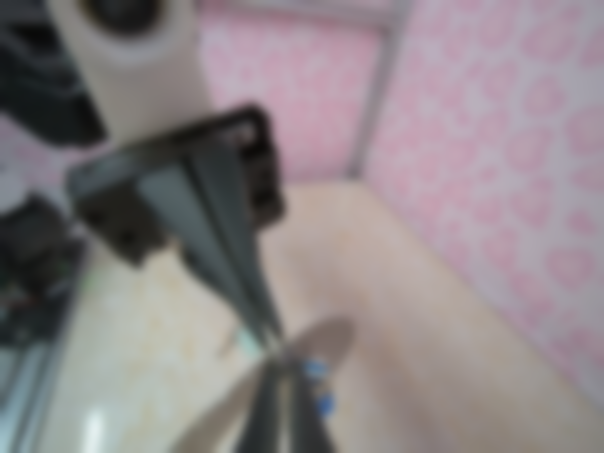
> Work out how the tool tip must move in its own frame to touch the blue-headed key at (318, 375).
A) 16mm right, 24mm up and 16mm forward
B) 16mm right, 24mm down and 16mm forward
B)
